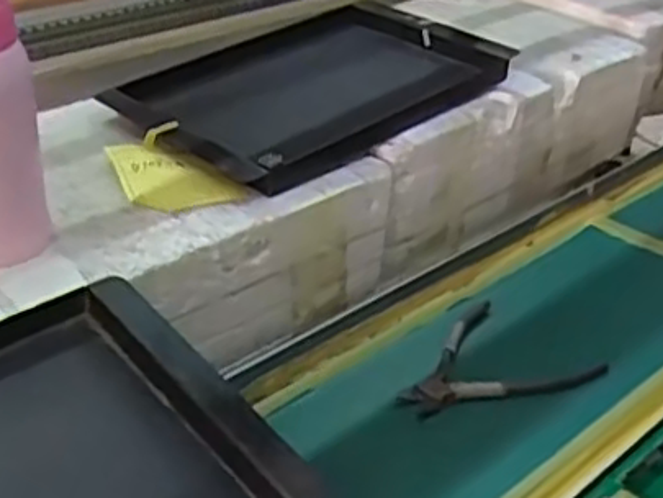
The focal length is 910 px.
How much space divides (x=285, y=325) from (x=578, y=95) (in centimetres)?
43.7

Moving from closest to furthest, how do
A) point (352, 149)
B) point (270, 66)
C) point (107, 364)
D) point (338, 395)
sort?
point (107, 364), point (338, 395), point (352, 149), point (270, 66)

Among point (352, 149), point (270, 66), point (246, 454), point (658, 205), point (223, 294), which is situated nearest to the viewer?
point (246, 454)

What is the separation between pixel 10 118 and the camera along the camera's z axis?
604mm

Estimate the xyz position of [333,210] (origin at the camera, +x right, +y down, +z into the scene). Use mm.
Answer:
(1, -32, 758)

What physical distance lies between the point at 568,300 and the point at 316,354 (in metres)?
0.229

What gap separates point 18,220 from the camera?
2.087ft

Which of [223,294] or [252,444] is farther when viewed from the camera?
[223,294]

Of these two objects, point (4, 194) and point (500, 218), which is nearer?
point (4, 194)

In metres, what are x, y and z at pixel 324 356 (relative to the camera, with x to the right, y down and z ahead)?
(-0.005, 0.076, 0.649)

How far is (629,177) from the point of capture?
88.8 cm

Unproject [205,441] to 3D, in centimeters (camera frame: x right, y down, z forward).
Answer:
(-7.6, 11.6, 54.7)

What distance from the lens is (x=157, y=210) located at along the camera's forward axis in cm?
70.9

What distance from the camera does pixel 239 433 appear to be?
0.525 metres

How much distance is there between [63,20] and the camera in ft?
4.160

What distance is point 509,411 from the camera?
0.609 m

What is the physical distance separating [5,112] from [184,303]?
19.3 cm

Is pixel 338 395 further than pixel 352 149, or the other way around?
pixel 352 149

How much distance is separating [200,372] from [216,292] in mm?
160

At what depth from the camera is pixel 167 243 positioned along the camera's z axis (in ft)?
2.205

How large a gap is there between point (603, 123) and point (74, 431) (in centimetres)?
74.1

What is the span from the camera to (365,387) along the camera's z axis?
2.147 ft

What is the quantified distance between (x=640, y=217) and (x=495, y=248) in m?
0.172
